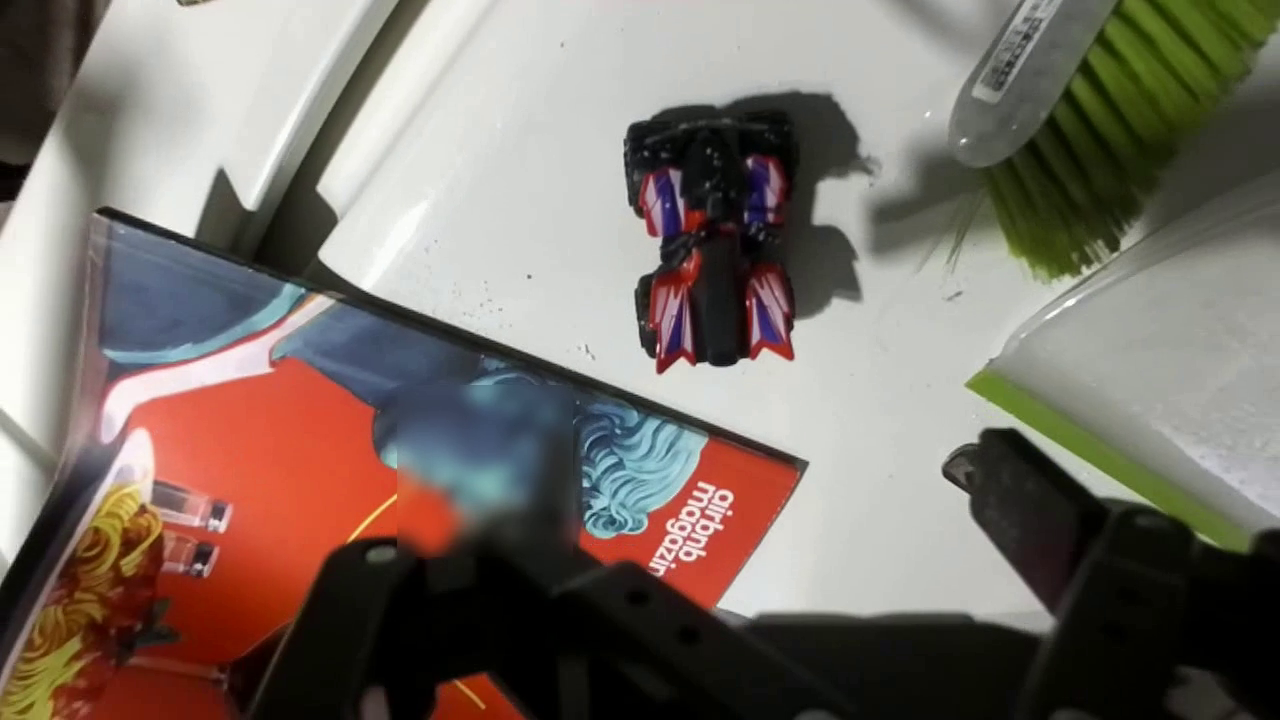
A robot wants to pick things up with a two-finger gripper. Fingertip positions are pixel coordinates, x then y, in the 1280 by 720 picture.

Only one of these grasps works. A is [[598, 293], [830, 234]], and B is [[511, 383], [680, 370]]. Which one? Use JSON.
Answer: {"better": "A", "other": "slips"}

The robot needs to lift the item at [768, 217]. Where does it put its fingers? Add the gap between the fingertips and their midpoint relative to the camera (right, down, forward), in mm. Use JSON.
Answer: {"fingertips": [[584, 277], [845, 239]], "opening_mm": 88, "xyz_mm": [23, -36, 248]}

